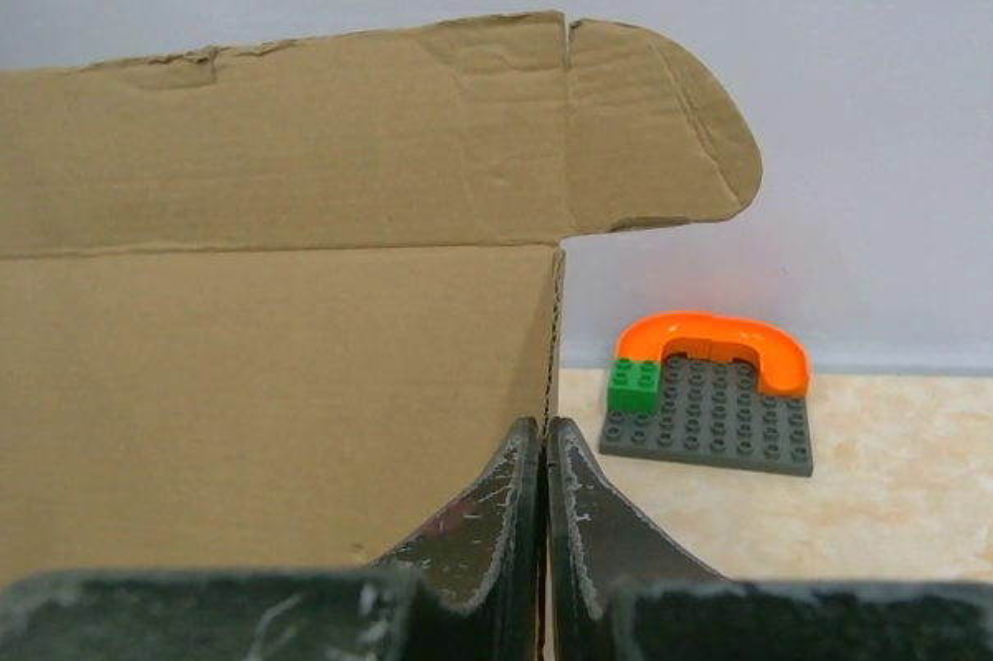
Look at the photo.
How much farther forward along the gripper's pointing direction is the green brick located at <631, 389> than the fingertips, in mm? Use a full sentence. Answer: The forward offset of the green brick located at <631, 389> from the gripper's fingertips along the gripper's pointing direction is 187 mm.
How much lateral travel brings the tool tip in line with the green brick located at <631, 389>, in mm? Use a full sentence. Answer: Compared with the fingertips, the green brick located at <631, 389> sits off to the side by 45 mm right.
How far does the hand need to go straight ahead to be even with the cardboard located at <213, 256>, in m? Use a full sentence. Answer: Ignoring sideways offset, the cardboard located at <213, 256> is ahead of the fingertips along the tool axis by 0.077 m.
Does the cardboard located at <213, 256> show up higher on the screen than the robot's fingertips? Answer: Yes.
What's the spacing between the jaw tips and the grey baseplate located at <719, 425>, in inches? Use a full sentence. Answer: The grey baseplate located at <719, 425> lies roughly 12.5 in from the fingertips.
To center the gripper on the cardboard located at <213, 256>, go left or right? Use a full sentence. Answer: With respect to the fingers, the cardboard located at <213, 256> is located on the left.
